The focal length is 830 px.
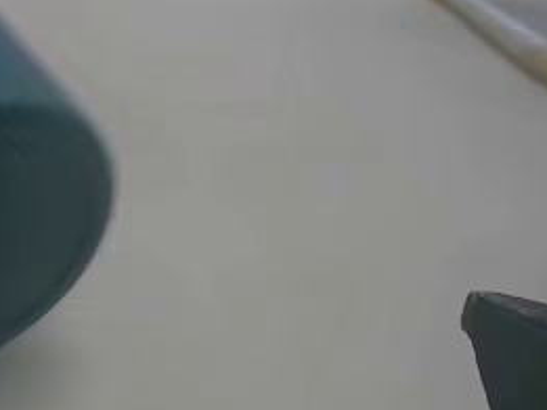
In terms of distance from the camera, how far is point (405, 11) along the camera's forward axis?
1.437 ft

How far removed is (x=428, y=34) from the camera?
0.42 m

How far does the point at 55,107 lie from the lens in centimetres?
14.5

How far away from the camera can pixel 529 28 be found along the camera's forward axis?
1.537 feet

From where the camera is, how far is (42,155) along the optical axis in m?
0.15

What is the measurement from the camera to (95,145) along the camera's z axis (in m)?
0.16

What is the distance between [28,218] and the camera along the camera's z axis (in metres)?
0.15

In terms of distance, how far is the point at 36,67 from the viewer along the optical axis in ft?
0.51
